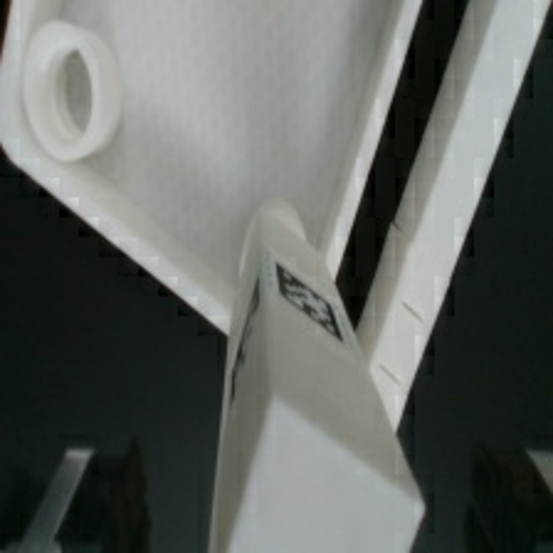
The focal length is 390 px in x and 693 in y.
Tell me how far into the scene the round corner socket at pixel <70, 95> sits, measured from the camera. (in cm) ~18.7 cm
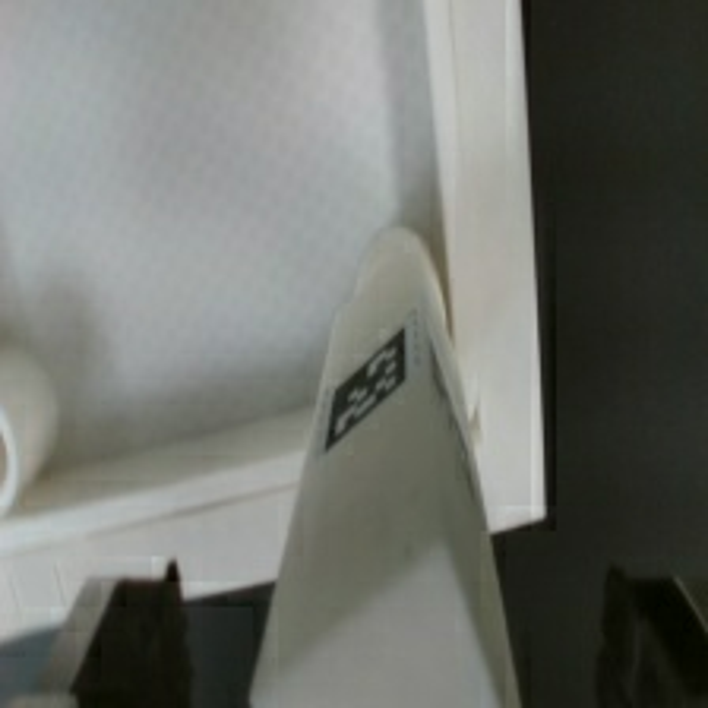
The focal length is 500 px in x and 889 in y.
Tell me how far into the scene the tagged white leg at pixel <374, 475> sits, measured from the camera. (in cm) ~8.8 cm
